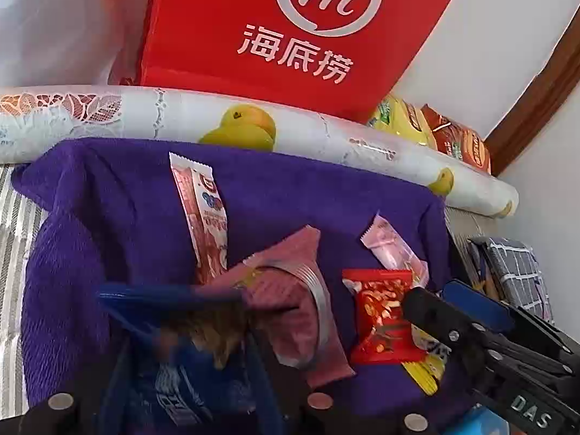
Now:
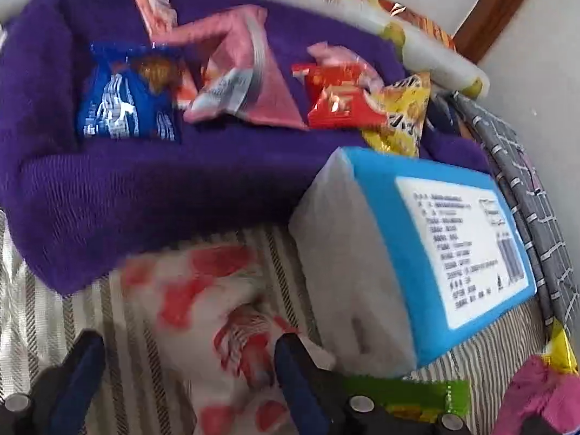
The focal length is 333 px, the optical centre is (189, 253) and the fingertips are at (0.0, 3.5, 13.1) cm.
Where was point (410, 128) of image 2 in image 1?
[443, 353]
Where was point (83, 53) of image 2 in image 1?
[118, 258]
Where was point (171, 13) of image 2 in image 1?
[222, 224]
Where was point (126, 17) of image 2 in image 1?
[163, 193]
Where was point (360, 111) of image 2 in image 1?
[405, 347]
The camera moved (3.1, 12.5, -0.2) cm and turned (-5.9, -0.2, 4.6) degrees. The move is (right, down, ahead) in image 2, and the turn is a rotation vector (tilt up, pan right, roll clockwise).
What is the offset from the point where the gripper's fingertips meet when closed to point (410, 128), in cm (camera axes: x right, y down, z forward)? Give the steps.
In image 1: (443, 353)
Lens distortion: too large to triangulate
Depth by eye ~ 18.4 cm
Right of the camera ~ 15.5 cm
Down from the camera ~ -8.8 cm
Offset = (right, down, depth) - fingertips = (15.5, -8.8, 18.4) - (0.0, 3.5, 13.1) = (15.5, -12.3, 5.3) cm
Would closing now pinch that exact spot? no
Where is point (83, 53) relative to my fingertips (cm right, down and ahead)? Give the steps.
In image 1: (118, 258)
Lens distortion: too large to triangulate
Depth by eye ~ 17.6 cm
Right of the camera ~ -6.7 cm
Down from the camera ~ -12.7 cm
Offset = (right, down, depth) - fingertips = (-6.7, -12.7, 17.6) - (0.0, 3.5, 13.1) = (-6.7, -16.2, 4.5) cm
Would closing now pinch that exact spot? no
